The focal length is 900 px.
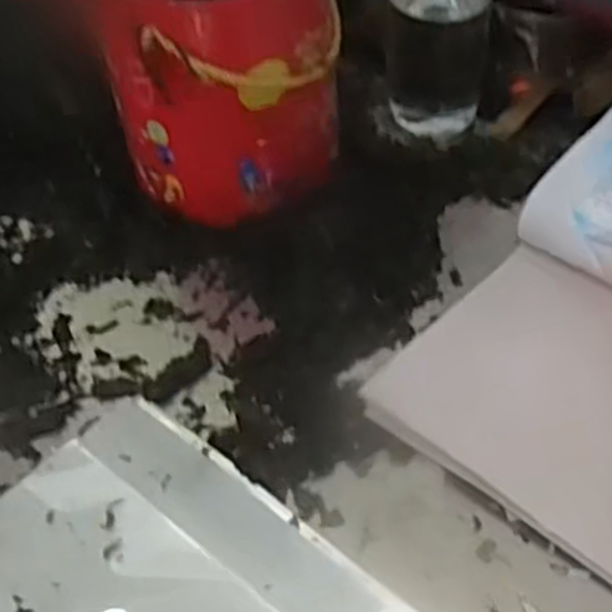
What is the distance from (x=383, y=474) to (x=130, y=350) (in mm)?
194

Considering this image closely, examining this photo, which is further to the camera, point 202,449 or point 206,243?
point 206,243

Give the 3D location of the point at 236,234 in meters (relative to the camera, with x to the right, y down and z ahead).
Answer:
(-0.049, -0.050, 0.670)

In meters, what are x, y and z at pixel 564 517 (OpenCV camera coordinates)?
(0.153, 0.125, 0.511)

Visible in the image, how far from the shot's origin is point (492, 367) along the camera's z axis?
0.57 meters

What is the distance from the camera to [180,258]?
666mm

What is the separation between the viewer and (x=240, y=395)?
0.58m

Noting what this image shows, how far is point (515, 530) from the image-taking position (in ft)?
1.65

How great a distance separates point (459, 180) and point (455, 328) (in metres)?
0.15

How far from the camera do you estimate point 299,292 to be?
0.63m

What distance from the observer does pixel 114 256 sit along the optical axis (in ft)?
2.19

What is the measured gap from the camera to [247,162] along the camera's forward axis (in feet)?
2.08

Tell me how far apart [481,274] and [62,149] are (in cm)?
32.9

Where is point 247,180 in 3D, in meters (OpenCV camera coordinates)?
(-0.039, -0.086, 0.643)

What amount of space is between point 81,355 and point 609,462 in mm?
348

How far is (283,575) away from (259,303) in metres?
0.21

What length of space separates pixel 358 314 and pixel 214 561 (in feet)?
0.68

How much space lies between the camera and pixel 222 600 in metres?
0.47

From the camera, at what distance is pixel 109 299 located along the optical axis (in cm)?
64.2
